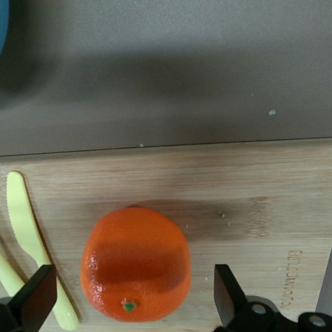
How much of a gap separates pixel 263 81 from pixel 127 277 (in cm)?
14.1

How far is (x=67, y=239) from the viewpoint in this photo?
210mm

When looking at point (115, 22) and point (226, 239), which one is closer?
point (115, 22)

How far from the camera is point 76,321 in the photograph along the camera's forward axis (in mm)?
251

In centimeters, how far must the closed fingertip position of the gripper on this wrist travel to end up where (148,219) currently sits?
3.2

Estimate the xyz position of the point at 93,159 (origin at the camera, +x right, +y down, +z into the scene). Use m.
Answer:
(-0.049, -0.004, 0.179)

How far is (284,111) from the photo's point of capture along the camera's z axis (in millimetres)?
173

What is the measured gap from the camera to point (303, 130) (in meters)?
0.178

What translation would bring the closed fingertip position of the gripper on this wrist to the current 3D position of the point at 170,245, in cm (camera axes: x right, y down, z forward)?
(2.1, -1.6, 0.1)

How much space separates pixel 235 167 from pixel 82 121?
0.107m

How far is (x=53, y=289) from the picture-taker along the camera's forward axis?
143mm

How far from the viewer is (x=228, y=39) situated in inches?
6.13

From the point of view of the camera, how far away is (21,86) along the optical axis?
0.560 feet

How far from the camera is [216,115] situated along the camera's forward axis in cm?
17.5

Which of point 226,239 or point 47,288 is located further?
point 226,239

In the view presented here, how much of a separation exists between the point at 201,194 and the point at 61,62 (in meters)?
0.124

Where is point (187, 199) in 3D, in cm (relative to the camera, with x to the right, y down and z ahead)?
(1.5, 2.4, 18.9)

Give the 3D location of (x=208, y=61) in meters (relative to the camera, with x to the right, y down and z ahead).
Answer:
(0.025, -0.062, 0.161)

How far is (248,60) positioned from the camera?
0.160m

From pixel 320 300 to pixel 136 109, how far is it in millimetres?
236

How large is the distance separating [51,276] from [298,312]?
211 millimetres

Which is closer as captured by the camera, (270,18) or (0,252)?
(270,18)

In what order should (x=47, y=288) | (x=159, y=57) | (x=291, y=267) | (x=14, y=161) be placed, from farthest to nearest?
(x=291, y=267) → (x=14, y=161) → (x=159, y=57) → (x=47, y=288)

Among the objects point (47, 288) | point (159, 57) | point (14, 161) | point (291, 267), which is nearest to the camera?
point (47, 288)

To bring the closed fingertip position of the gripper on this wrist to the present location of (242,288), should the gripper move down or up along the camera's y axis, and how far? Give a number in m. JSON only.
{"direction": "down", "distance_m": 0.038}

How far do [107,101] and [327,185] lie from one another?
0.154m

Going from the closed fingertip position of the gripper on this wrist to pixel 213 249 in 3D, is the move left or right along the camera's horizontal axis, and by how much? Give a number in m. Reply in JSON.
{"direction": "right", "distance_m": 0.055}
